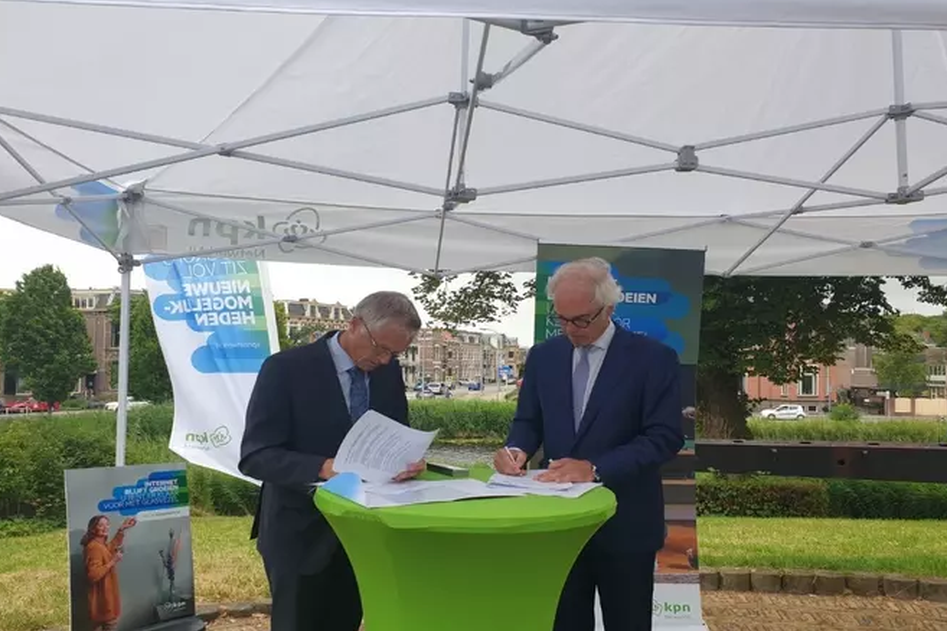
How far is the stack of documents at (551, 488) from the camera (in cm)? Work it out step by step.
Edge pixels: (490, 476), (595, 488)
True size ~ 24.4 cm
Apparent size = sqrt((595 - 490)**2 + (488 - 476)**2) = 106 px
Focal length ~ 830 px
Depth = focal length * true size / apparent size = 830 * 24.4 / 106 = 191.1 cm
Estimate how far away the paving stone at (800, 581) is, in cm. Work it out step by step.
Edge pixels: (782, 583), (814, 583)
True size ~ 21.5 cm
Apparent size = 814 - 782 = 32 px
Depth = focal length * true size / apparent size = 830 * 21.5 / 32 = 557.7 cm
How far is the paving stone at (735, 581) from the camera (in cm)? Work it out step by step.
Edge pixels: (720, 580), (751, 580)
True size ~ 20.7 cm
Apparent size = 751 - 720 = 31 px
Depth = focal length * true size / apparent size = 830 * 20.7 / 31 = 554.2 cm
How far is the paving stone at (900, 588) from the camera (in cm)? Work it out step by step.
Edge pixels: (882, 585), (918, 587)
True size ~ 24.2 cm
Apparent size = sqrt((918 - 882)**2 + (587 - 585)**2) = 36 px
Depth = focal length * true size / apparent size = 830 * 24.2 / 36 = 557.9 cm
